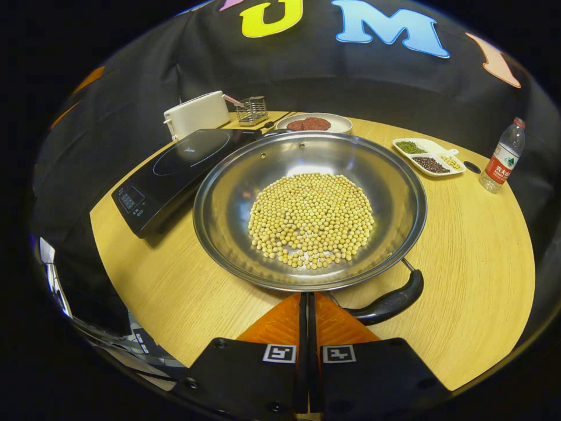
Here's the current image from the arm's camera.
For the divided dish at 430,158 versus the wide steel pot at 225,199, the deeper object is the divided dish.
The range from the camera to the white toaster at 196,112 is 0.500 m.
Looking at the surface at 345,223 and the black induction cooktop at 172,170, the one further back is the black induction cooktop at 172,170.
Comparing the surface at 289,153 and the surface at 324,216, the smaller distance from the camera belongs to the surface at 324,216.
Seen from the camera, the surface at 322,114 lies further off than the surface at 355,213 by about 0.274 m.
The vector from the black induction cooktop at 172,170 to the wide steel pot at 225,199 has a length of 0.191 m.
